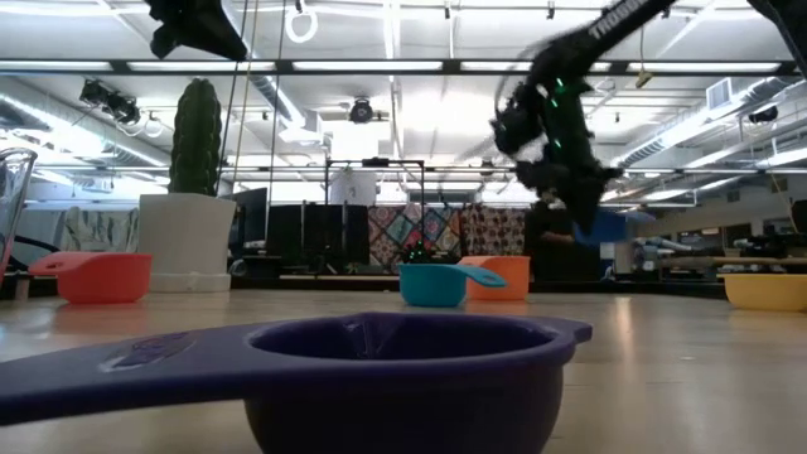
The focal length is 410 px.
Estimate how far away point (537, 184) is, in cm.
54.4
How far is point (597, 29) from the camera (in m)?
0.57
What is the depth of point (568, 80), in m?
0.61
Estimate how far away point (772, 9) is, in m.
0.45
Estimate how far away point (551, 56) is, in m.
0.59
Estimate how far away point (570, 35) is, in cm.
58.6
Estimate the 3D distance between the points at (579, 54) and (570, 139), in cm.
11.8
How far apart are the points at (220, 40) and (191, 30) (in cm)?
4.1
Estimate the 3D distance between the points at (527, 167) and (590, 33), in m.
0.20
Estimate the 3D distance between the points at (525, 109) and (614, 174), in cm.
16.4
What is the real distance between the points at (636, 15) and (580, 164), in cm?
20.2
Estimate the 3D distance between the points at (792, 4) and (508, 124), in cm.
32.9
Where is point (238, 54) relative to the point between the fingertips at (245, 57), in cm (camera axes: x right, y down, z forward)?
-0.3, 0.2, -1.2
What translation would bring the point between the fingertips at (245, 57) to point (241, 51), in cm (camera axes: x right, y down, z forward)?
0.1, -0.2, -1.4
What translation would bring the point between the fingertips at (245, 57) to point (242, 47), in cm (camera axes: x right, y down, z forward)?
0.2, -0.7, -1.3
